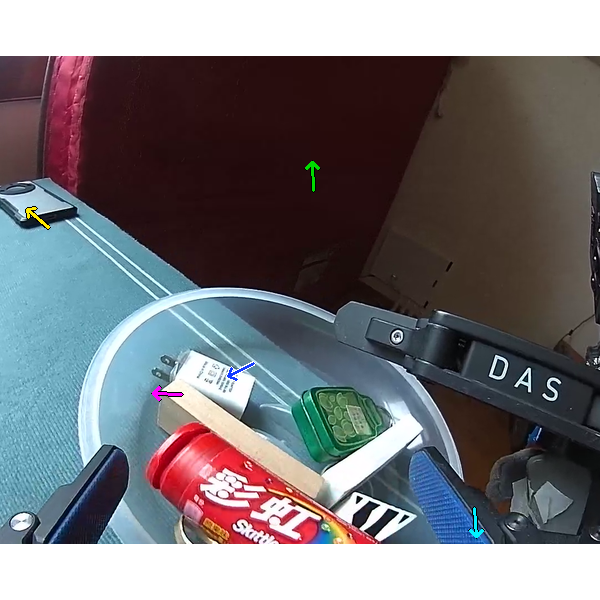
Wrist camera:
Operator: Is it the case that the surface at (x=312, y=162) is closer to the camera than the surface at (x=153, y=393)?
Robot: no
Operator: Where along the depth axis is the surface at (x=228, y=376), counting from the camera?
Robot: around 7.4 inches
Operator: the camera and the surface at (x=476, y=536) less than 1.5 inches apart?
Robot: no
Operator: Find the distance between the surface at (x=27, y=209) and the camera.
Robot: around 11.3 inches
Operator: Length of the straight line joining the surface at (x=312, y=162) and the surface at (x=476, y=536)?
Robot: around 36.5 inches
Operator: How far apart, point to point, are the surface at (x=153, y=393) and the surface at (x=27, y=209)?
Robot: around 11.5 inches
